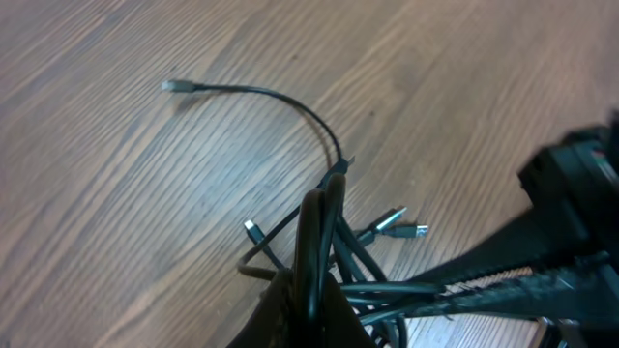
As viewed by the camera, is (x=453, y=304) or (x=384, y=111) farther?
(x=384, y=111)

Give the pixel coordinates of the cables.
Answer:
(311, 241)

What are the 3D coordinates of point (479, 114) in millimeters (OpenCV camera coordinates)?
(210, -75, 389)

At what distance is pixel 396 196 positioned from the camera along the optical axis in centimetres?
34.8

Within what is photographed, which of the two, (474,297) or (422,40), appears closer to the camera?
(474,297)

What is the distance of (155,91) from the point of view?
0.315 metres

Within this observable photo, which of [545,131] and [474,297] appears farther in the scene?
[545,131]

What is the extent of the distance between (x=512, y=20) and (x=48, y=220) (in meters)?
0.588

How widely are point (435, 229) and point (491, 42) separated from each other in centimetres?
26.6

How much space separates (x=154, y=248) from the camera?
0.290m

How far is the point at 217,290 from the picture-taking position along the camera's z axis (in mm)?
295

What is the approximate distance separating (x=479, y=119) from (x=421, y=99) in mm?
81

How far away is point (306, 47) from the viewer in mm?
357

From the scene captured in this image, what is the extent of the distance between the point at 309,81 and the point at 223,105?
9.7cm

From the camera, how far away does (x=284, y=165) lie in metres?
0.329

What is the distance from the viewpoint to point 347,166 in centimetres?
34.2

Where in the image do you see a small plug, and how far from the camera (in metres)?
(174, 86), 0.319 metres

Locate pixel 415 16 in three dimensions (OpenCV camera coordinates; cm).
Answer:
(13.3, -20.0, 39.5)

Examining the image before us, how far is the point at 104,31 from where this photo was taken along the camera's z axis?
31.6 centimetres
